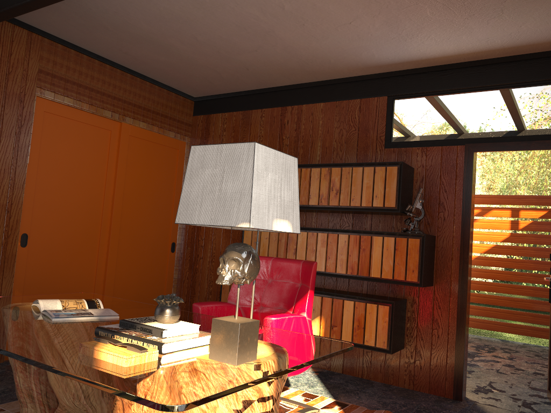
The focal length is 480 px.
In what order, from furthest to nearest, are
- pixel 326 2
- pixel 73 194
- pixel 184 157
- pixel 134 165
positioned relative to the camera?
1. pixel 184 157
2. pixel 134 165
3. pixel 73 194
4. pixel 326 2

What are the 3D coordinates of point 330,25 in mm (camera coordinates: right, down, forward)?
(378, -1252, 3299)

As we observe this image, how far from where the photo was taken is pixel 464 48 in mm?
3498

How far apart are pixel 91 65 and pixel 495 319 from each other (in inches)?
468

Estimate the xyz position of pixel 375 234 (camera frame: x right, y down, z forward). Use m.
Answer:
(0.77, 0.21, 3.70)

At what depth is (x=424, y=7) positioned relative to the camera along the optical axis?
2963mm

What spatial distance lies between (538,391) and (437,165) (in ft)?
6.77

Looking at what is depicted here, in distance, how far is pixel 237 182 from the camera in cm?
152

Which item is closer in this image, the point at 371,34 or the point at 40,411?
the point at 40,411

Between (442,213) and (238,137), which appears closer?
(442,213)

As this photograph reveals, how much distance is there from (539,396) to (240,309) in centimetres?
257

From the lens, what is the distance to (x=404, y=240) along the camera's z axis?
3.54 metres

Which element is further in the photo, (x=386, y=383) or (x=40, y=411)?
(x=386, y=383)

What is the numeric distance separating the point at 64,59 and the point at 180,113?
138cm

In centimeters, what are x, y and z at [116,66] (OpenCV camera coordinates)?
(-145, -128, 436)

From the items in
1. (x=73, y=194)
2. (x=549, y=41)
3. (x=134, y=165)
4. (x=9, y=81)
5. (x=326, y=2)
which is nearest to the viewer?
(x=326, y=2)

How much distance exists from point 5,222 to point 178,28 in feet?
6.36

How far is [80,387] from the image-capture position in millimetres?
2092

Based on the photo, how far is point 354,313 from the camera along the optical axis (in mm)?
3687

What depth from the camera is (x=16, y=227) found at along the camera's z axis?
3.65 metres

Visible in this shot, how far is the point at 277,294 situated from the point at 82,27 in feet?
8.20

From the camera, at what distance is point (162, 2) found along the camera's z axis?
3.16 meters

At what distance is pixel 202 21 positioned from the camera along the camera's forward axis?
11.1ft
